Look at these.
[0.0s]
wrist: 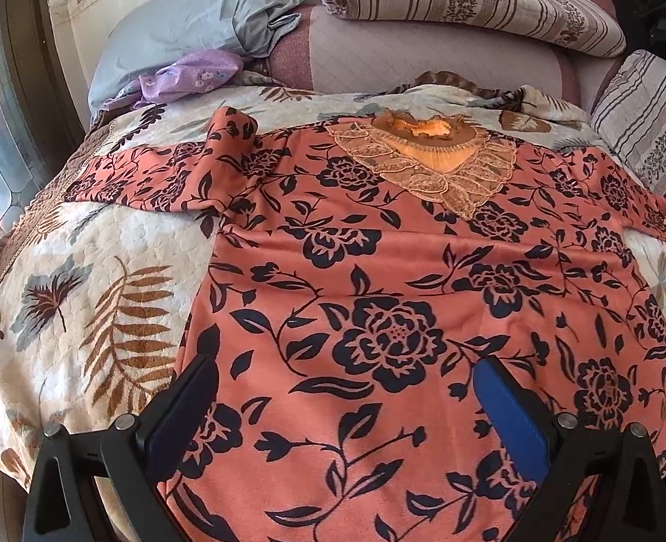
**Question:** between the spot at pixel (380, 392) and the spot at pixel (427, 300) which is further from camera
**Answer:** The spot at pixel (427, 300)

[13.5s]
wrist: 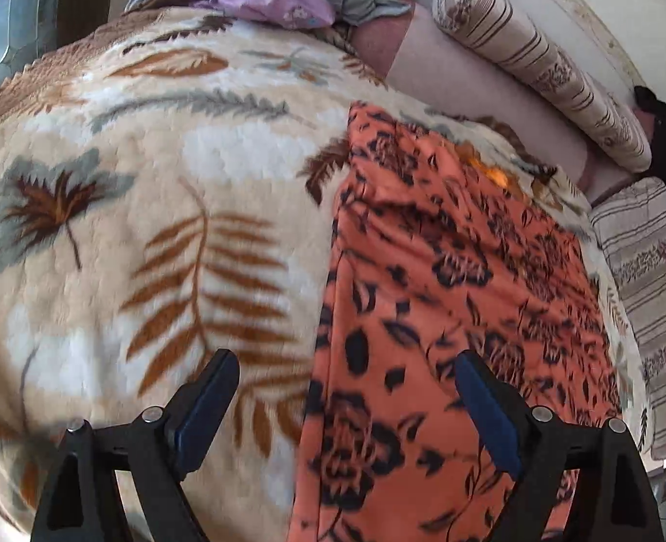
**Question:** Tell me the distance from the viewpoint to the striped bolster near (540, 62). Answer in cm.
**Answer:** 38.5 cm

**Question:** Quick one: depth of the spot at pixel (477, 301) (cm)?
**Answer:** 25.6 cm

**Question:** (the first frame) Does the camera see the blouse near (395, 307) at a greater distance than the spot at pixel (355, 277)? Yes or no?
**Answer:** No

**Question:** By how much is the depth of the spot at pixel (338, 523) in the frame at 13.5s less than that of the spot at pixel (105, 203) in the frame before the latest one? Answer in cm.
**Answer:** 22.8 cm

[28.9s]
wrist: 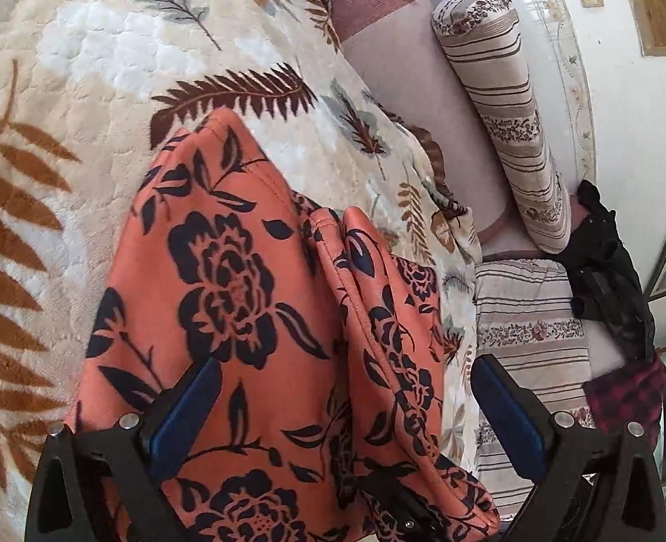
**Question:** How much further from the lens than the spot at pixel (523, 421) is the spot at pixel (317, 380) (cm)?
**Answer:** 11.6 cm

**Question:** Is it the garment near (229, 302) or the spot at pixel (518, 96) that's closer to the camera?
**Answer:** The garment near (229, 302)

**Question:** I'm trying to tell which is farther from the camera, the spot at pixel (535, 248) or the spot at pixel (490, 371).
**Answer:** The spot at pixel (535, 248)

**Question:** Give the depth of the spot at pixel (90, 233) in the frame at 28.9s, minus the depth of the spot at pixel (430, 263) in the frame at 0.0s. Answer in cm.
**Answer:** -13.8 cm

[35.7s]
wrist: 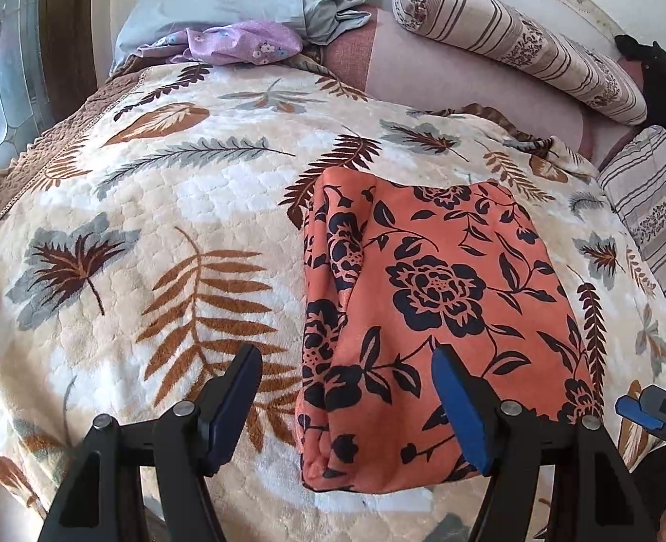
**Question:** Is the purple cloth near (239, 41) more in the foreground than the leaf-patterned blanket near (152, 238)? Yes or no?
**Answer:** No

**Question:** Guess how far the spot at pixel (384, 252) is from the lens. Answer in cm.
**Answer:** 21.3 cm

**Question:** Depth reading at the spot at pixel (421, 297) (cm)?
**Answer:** 18.6 cm

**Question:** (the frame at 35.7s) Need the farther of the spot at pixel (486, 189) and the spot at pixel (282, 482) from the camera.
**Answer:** The spot at pixel (486, 189)

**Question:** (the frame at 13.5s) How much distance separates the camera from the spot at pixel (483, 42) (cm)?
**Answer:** 41.6 cm

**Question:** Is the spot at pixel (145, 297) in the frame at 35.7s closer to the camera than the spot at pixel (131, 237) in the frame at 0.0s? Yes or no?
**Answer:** Yes

